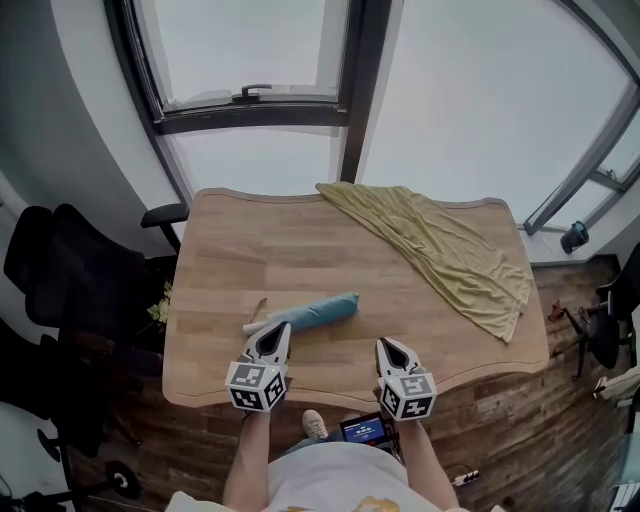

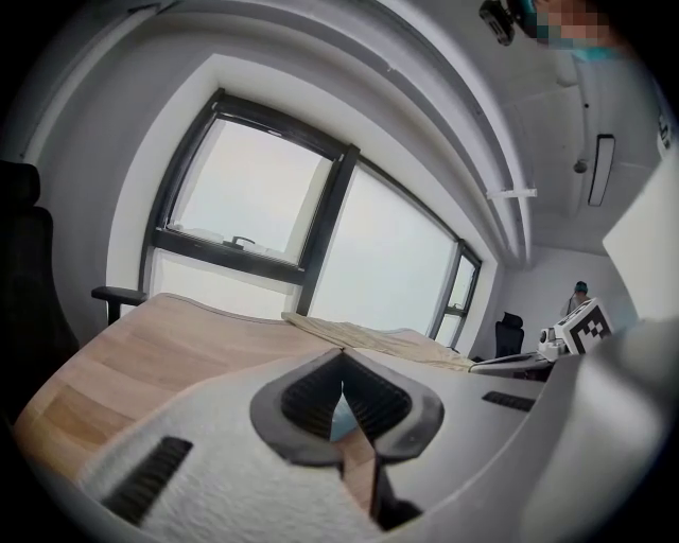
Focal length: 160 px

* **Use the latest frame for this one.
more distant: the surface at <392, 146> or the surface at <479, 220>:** the surface at <479, 220>
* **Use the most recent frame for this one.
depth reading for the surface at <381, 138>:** 0.757 m
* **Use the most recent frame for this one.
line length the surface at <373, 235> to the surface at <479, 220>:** 1.276 m
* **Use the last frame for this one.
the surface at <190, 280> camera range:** 0.691 m
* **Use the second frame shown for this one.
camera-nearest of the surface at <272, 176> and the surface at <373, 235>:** the surface at <272, 176>
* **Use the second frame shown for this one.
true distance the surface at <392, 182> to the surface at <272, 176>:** 0.869 m
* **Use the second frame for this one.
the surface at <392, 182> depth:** 1.123 m
